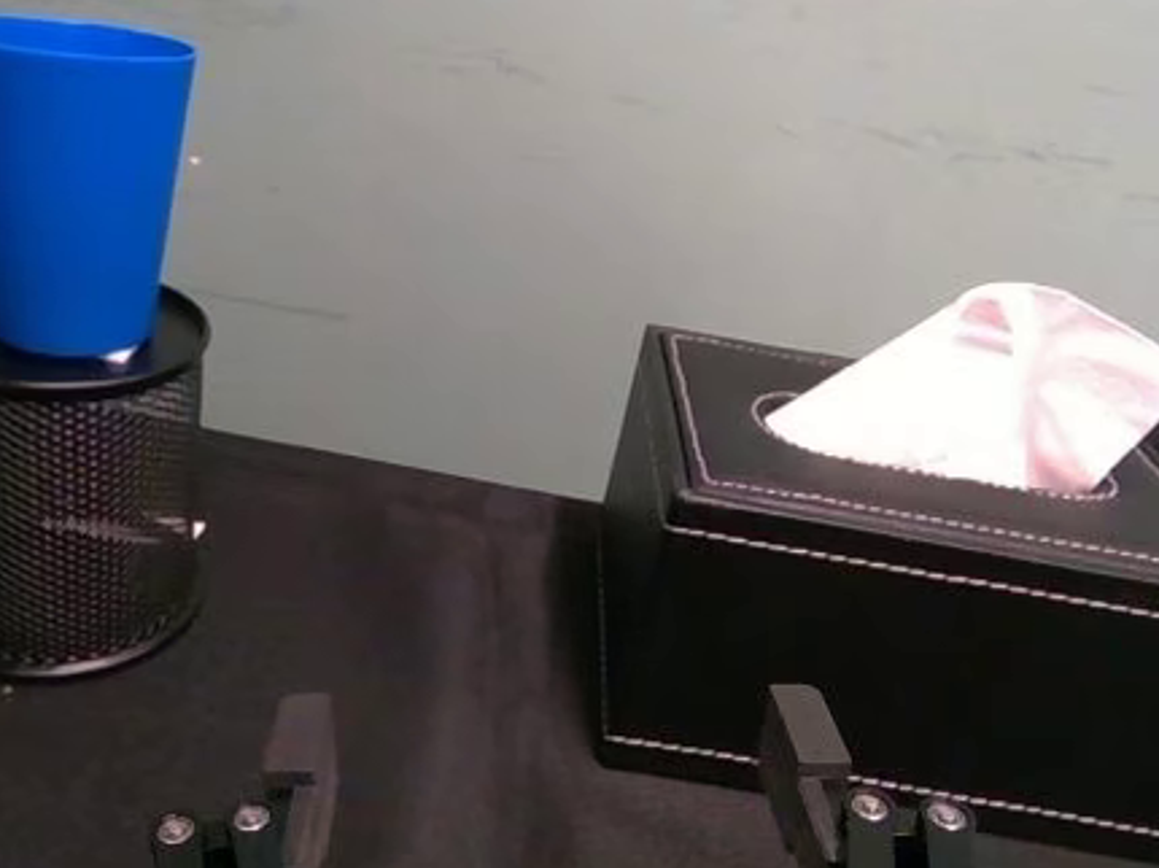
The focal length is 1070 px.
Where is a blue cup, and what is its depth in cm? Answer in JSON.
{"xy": [71, 109], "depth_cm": 25.2}
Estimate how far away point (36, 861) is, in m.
0.25
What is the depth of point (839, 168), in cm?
63.6
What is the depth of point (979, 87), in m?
0.61
